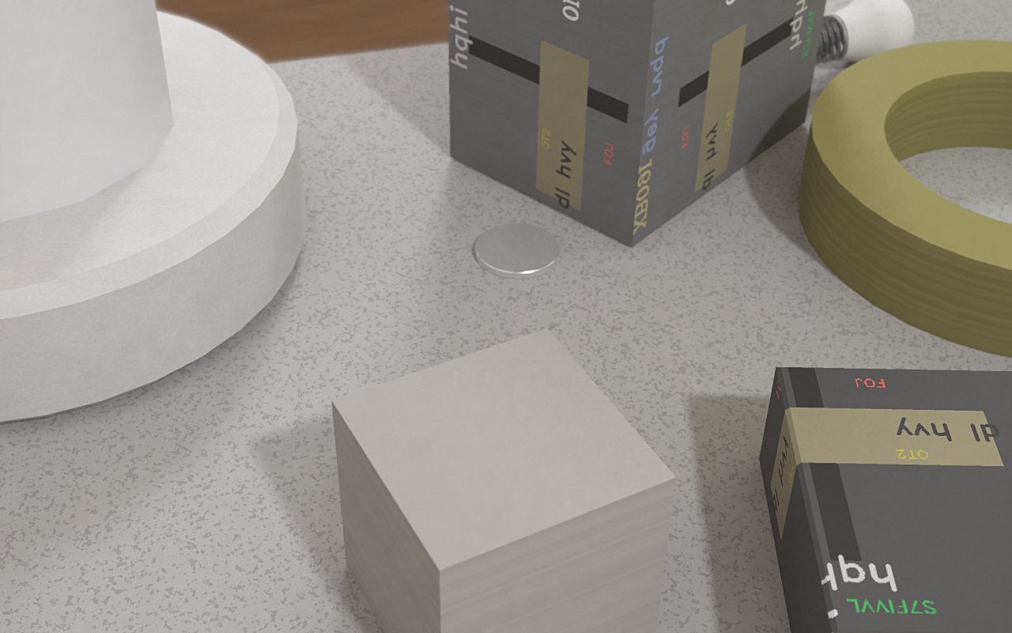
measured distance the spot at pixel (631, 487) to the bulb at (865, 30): 23.3 cm
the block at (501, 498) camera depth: 22.2 cm
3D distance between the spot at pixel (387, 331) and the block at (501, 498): 10.7 cm
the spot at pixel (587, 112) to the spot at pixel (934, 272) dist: 9.0 cm
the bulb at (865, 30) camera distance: 40.9 cm
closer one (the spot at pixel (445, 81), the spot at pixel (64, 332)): the spot at pixel (64, 332)
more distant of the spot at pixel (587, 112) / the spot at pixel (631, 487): the spot at pixel (587, 112)
